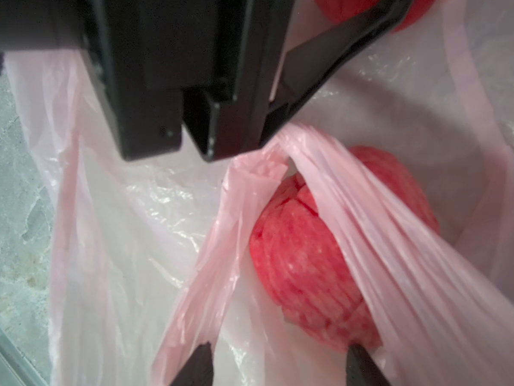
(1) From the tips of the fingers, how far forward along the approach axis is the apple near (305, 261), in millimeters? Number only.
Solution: 27
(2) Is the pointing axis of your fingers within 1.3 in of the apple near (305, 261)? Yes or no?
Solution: Yes.
